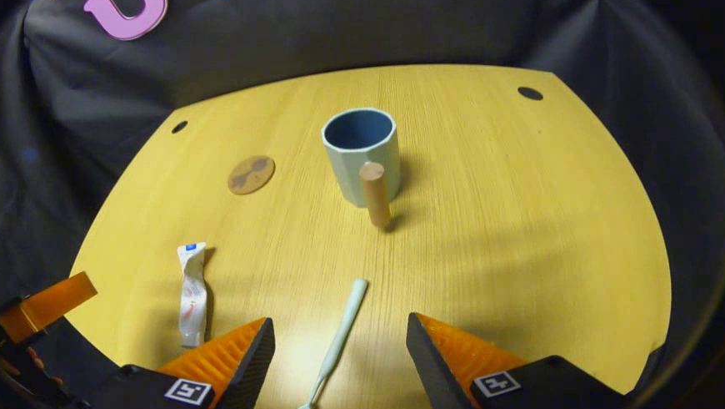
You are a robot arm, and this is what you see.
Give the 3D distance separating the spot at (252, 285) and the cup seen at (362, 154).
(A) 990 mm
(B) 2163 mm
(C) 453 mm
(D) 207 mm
D

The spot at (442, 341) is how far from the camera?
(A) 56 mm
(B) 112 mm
B

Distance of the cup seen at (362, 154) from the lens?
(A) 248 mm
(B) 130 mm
A

